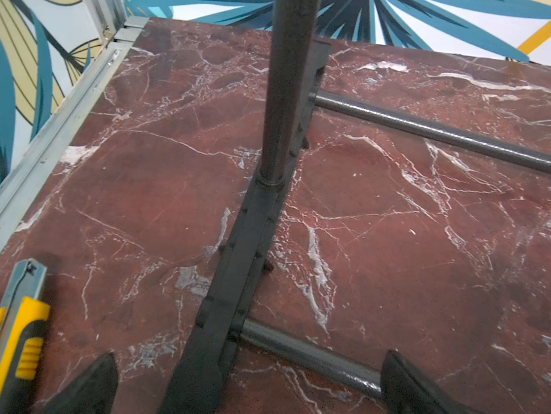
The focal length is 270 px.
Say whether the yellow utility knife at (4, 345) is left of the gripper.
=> yes
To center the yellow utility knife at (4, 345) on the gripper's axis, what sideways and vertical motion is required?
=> left by 13.5 cm, down by 4.0 cm
